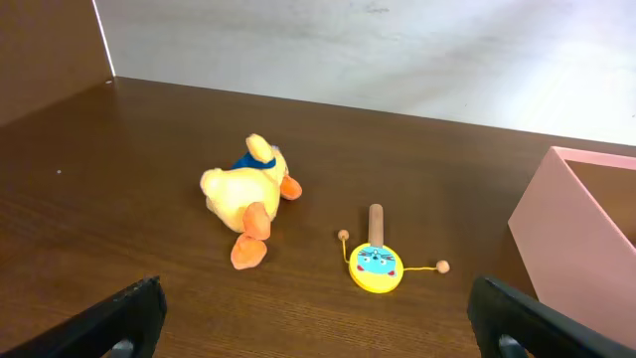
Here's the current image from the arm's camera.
farther from camera: pixel x=363, y=78 than pixel x=351, y=291? (yes/no)
Yes.
Depth difference? pixel x=595, y=41 vs. pixel x=506, y=238.
0.131 m.
Work out how far pixel x=264, y=55 is from the camera's viewpoint.
0.584 m.
Can you measure pixel x=619, y=59 to pixel x=264, y=55?
0.569 m.
Not the pixel distance, the real one: how far is pixel x=595, y=41 from pixel x=148, y=115?
0.711 m.
What's the range from the camera to pixel x=619, y=59?
0.491 m.
What's the camera's distance to pixel x=148, y=115?
0.532 m.
